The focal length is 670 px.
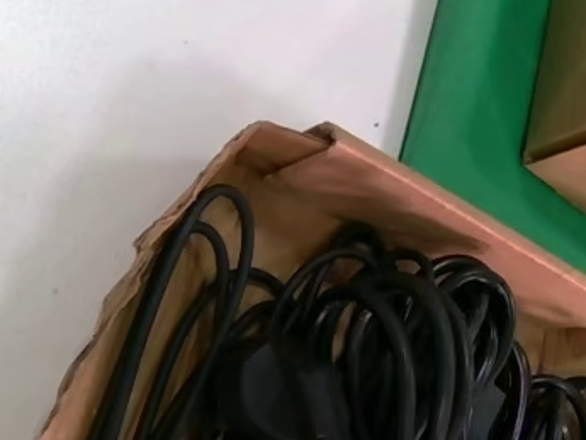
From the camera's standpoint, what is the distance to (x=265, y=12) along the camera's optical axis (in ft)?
0.941

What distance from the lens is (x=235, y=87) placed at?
26.9 cm

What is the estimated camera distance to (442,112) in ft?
1.043

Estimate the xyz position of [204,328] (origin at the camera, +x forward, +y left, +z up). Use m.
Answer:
(0.222, 0.029, -0.037)

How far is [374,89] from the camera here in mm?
310

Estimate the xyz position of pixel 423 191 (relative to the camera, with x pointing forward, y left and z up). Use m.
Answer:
(0.228, -0.045, 0.010)

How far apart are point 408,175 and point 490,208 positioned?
0.371ft

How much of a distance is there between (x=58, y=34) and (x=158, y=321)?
104 millimetres

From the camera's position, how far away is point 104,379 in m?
0.188

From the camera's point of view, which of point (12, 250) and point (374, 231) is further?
point (374, 231)

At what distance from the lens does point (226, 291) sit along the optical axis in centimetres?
22.3

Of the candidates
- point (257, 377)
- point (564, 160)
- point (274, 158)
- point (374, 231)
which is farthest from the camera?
point (564, 160)

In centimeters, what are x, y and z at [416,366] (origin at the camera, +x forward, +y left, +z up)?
(21.6, -4.1, -4.9)

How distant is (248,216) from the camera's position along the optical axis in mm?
235

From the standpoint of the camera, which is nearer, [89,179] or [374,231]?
[89,179]

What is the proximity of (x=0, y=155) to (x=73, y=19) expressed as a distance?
0.057 m

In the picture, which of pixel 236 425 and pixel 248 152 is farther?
pixel 248 152

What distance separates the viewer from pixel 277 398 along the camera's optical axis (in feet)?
0.694

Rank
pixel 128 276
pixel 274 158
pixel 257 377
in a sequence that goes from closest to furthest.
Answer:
1. pixel 128 276
2. pixel 257 377
3. pixel 274 158

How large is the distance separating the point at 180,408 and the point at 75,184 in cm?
8.1

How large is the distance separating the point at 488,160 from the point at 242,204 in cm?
14.9

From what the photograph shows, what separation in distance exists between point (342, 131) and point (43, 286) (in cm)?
10.5

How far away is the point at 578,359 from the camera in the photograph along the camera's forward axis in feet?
1.009
